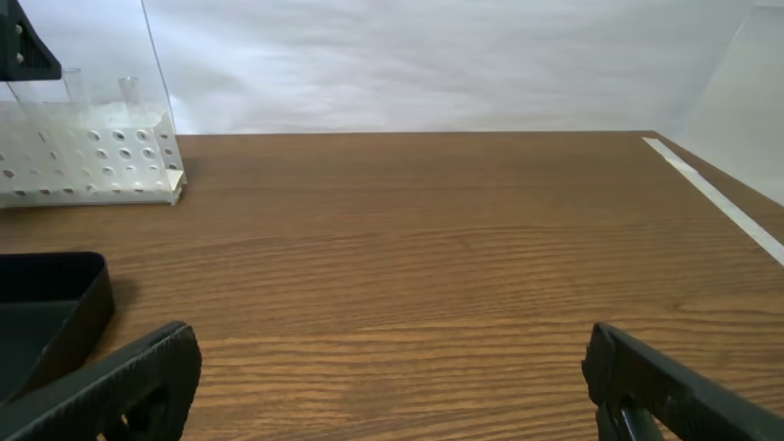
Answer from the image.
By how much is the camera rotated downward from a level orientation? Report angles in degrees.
35
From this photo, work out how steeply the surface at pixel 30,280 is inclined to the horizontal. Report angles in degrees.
84
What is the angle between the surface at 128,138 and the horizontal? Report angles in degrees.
89
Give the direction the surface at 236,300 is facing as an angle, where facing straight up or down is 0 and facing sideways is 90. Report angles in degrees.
0
